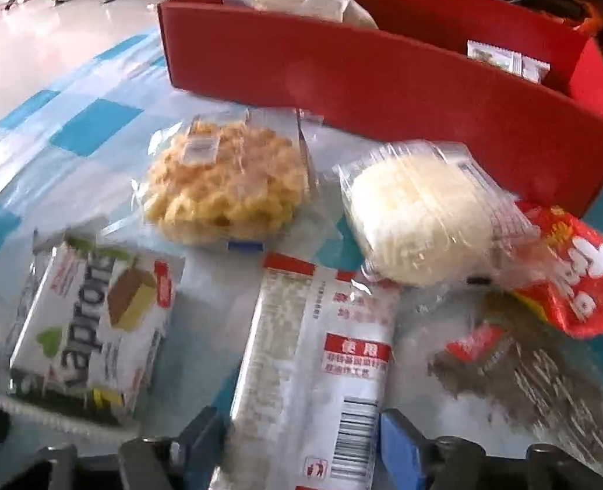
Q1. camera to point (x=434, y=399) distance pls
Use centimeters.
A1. About 15.2 cm from the camera.

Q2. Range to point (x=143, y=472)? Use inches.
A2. Somewhere near 2.9 in.

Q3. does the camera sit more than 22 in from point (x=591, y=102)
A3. no

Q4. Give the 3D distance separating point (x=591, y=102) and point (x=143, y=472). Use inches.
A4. Looks like 12.3 in.

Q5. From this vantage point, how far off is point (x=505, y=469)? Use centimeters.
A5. Estimated at 7.7 cm.

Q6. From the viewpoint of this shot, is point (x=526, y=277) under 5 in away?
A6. no

